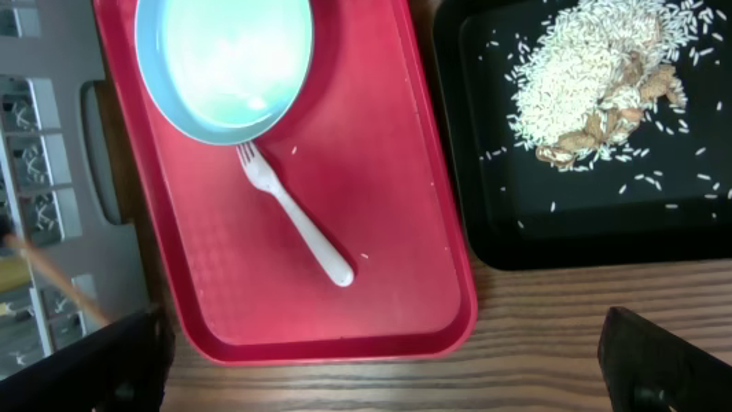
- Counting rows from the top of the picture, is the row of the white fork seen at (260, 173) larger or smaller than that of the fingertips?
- smaller
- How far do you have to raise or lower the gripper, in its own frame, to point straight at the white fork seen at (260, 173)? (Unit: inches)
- down: 3.9 inches
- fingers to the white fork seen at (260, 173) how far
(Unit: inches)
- around 12.4 inches
